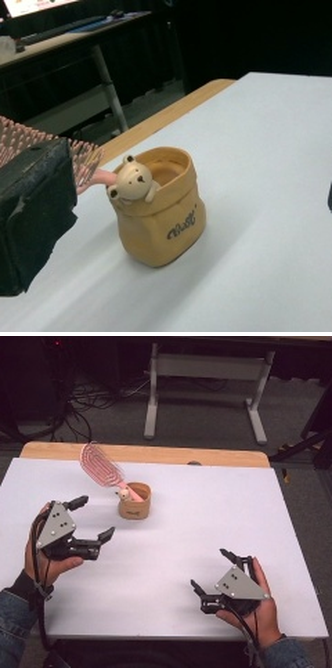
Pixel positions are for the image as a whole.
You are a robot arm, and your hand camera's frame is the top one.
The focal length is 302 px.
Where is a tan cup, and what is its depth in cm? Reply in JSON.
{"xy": [161, 206], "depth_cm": 23.7}
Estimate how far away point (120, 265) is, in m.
0.281
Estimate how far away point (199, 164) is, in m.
0.395
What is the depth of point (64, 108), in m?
1.745
